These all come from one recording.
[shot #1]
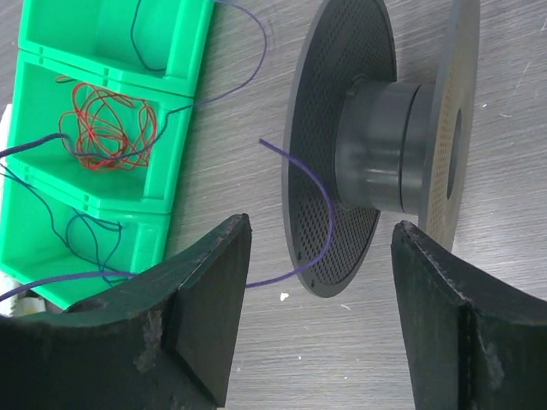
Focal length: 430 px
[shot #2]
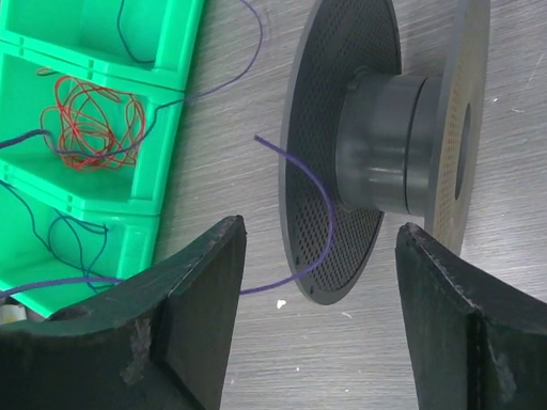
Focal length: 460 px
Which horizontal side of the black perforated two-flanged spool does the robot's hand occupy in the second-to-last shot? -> left
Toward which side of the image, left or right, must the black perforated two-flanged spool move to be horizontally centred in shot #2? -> left
